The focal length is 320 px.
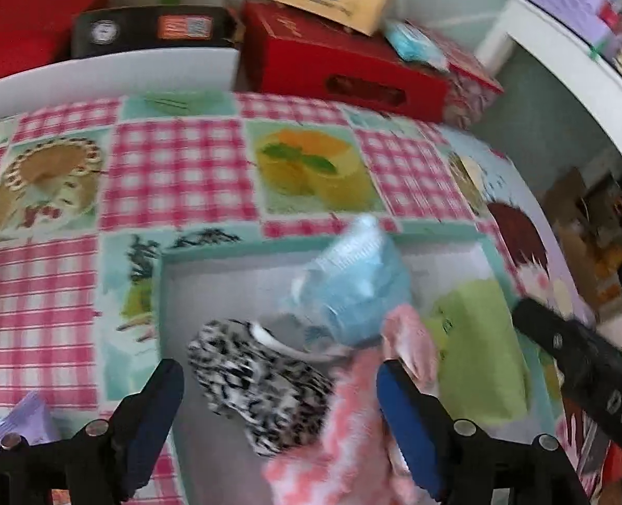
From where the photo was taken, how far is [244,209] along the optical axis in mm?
240

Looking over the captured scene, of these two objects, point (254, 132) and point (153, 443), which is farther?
point (254, 132)

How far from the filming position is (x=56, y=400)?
0.129m

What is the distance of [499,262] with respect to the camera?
271 millimetres

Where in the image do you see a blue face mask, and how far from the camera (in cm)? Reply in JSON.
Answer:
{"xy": [352, 283], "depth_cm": 19.5}

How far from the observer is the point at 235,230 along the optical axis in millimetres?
227

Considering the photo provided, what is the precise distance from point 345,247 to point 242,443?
135 mm

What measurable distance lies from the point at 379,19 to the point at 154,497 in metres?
0.638

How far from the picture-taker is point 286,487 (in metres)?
0.117

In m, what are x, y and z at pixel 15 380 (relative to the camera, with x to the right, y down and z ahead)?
(-0.184, 0.076, 0.122)

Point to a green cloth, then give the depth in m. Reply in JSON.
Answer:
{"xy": [482, 350], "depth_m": 0.187}

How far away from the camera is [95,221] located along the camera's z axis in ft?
0.638

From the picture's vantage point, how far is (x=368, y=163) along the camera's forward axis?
315 mm

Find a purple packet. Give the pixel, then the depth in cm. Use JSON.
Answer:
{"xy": [25, 423], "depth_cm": 10.2}

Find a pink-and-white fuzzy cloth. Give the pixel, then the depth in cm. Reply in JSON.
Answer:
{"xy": [332, 486], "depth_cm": 11.4}

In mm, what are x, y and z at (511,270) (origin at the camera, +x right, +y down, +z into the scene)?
(234, 15, 317)

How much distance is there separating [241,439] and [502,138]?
1.236 meters

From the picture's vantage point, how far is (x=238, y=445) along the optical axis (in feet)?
0.503

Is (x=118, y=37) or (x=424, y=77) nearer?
(x=118, y=37)

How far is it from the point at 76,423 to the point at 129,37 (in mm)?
375

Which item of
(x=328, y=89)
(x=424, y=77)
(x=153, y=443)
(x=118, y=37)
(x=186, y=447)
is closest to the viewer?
(x=153, y=443)

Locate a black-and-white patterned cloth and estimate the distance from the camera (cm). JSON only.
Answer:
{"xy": [259, 387], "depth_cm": 13.7}
